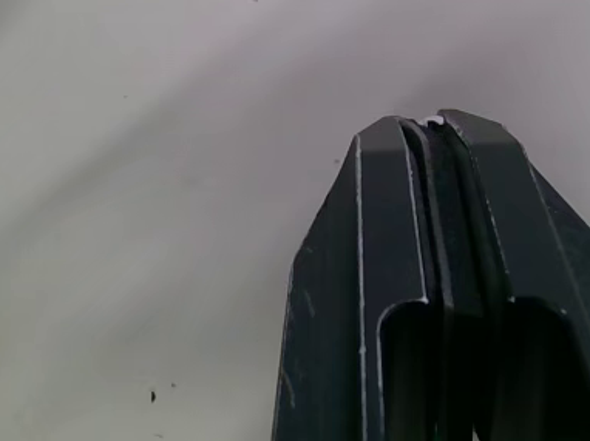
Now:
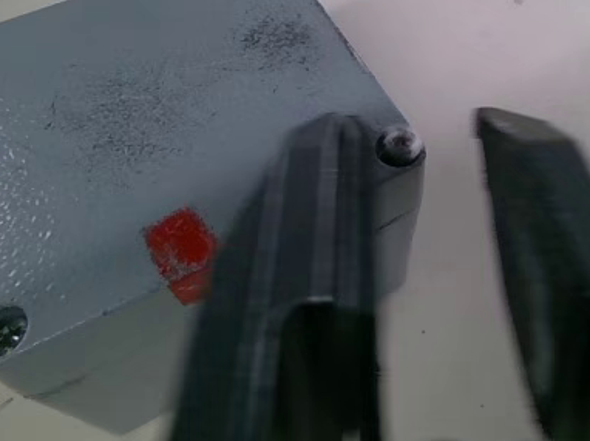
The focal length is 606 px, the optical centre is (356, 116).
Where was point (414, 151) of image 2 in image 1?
moved
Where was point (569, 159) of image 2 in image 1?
on the gripper
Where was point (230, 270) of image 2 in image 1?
on the gripper
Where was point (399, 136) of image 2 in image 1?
moved
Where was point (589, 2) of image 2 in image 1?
out of view
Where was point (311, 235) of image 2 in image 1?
on the gripper
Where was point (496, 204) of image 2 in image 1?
on the gripper
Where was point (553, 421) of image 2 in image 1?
on the gripper
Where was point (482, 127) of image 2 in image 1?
on the gripper
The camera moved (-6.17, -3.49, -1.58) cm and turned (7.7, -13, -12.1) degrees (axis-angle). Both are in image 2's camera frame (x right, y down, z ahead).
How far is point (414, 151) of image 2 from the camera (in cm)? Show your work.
Same point in image 1: it moved, so can't triangulate
Depth by eye ≈ 9.9 cm
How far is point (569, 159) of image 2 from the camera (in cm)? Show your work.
Same point in image 1: it moves with the camera, so can't triangulate
Depth by eye ≈ 7.8 cm
